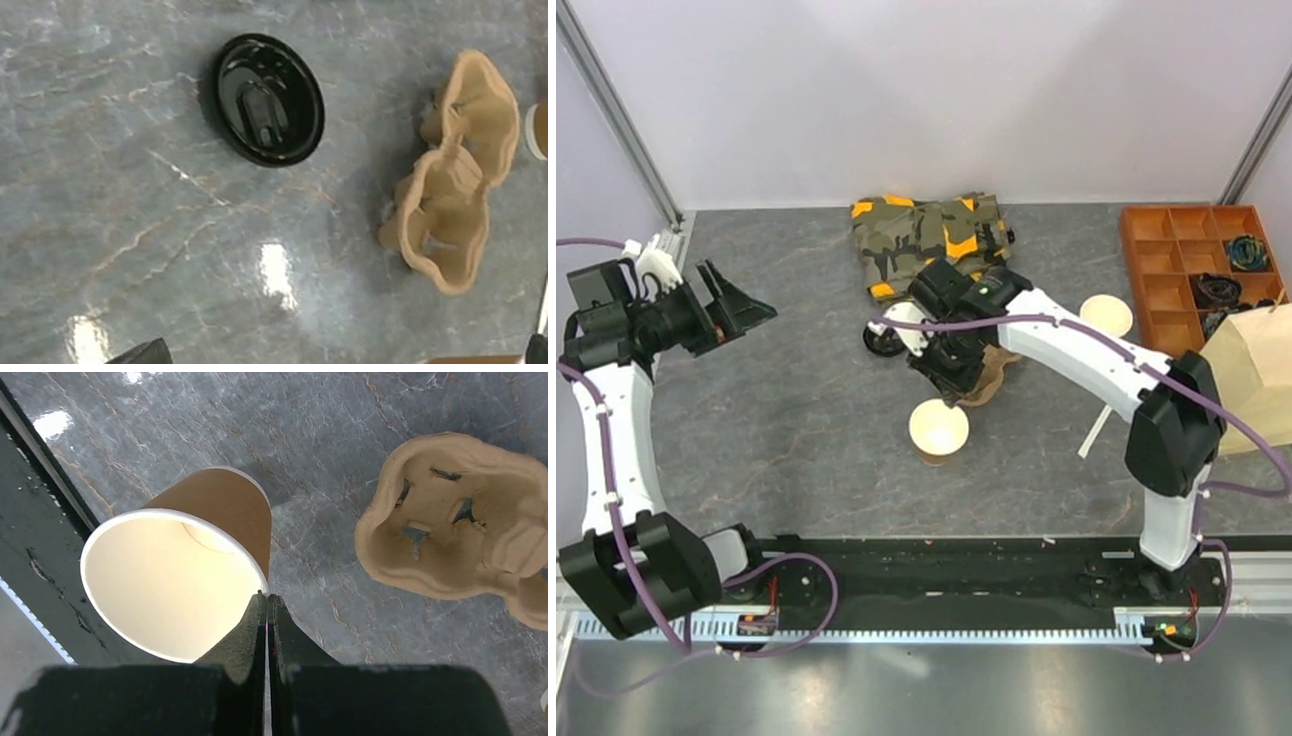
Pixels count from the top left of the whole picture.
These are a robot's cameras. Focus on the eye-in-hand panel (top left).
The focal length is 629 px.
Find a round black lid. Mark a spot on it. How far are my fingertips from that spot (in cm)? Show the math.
Where the fingertips would meet: pixel (345, 350), depth ≈ 14.9 cm
Round black lid: pixel (261, 98), depth ≈ 42.8 cm
Ahead = object depth - fingertip depth = 42.8 - 14.9 = 27.9 cm
Right of the fingertips ≈ -6.1 cm
Down from the fingertips ≈ -13.8 cm
Distance = √(ahead² + right² + down²) = √(27.9² + (-6.1)² + (-13.8)²) = 31.7 cm
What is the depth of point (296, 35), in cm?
45.9
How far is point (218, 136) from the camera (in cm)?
41.2
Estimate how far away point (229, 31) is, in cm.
42.1
